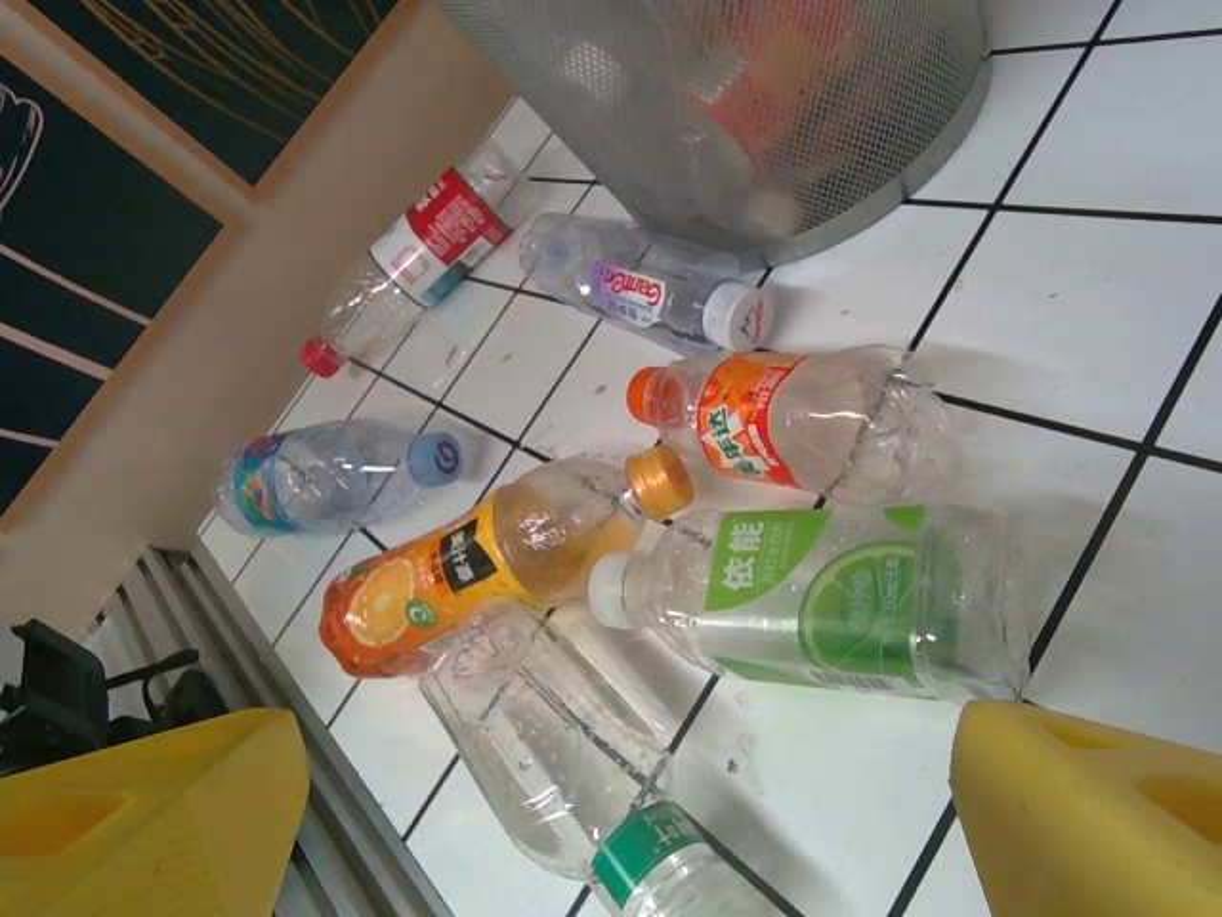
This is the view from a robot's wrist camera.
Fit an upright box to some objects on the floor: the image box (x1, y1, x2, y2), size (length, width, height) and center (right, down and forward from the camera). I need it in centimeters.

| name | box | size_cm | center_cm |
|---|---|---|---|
| clear bottle green label | [592, 802, 705, 907] | [3.2, 1.7, 4.9] | [2.0, 13.9, 26.1] |
| clear bottle orange label | [697, 353, 804, 487] | [4.5, 3.7, 5.9] | [6.5, -0.9, 32.0] |

